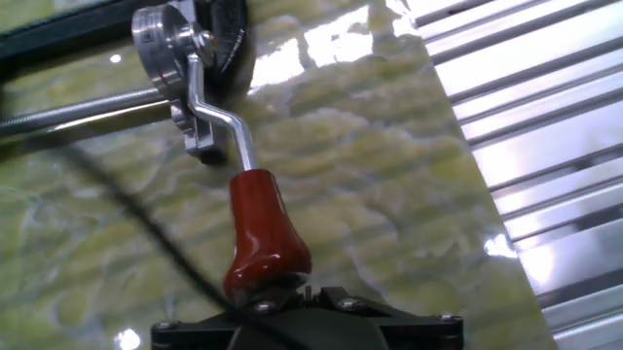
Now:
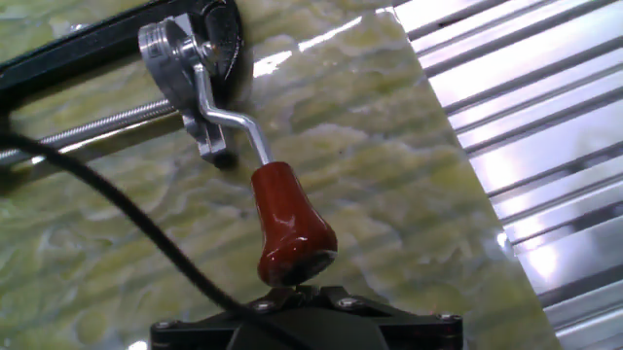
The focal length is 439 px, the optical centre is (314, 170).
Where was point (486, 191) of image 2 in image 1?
[488, 184]
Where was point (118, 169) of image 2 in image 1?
[108, 146]
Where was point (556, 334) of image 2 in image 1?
[554, 337]
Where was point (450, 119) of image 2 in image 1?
[454, 108]
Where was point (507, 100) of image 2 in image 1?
[515, 92]
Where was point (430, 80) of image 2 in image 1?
[436, 67]
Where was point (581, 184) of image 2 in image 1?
[588, 181]
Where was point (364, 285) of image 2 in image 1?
[356, 277]
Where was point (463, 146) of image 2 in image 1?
[467, 137]
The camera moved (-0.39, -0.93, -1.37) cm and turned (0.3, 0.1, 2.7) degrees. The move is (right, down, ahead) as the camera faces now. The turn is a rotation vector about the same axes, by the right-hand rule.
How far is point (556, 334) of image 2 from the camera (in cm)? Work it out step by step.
In image 1: (554, 337)
Lens distortion: small
Corrected for the turn = (554, 337) rotated by (-0.3, -0.1, -2.7) degrees = (561, 328)
Shift in y = 328 - 334 = -6 px, too small to triangulate
Estimated depth ≈ 30.1 cm
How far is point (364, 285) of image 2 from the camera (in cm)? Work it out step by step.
In image 1: (356, 277)
Lens distortion: small
Corrected for the turn = (356, 277) rotated by (-0.3, -0.1, -2.7) degrees = (360, 277)
Shift in y = 277 - 285 = -8 px, too small to triangulate
Estimated depth ≈ 33.4 cm
